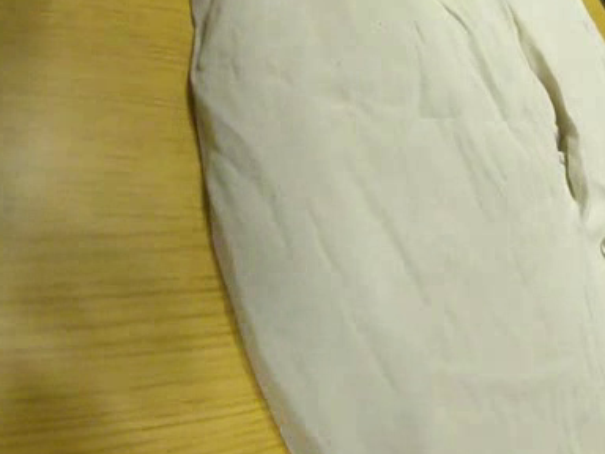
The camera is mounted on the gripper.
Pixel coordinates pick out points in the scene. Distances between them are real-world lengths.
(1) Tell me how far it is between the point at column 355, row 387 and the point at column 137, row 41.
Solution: approx. 162 mm
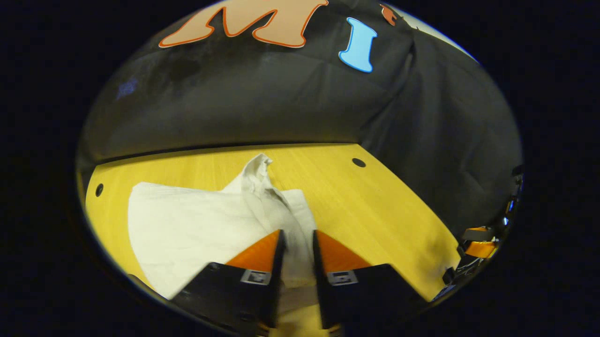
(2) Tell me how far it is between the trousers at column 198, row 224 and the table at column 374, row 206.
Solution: approx. 418 mm
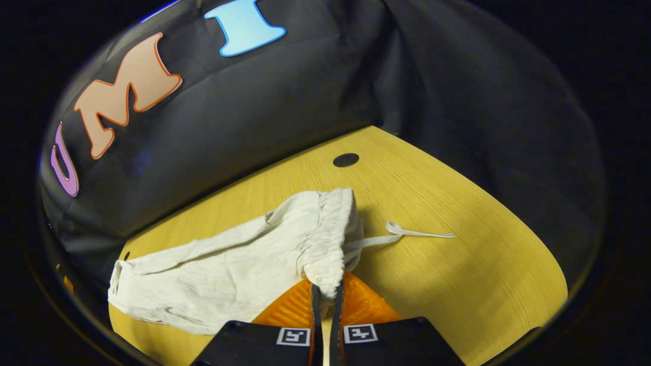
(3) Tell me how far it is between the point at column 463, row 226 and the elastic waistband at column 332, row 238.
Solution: approx. 163 mm
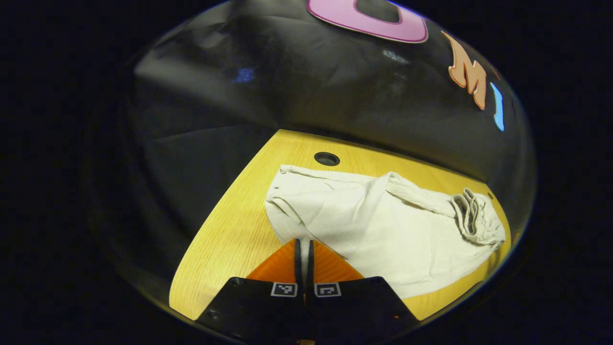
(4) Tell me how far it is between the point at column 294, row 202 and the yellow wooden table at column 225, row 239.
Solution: approx. 97 mm
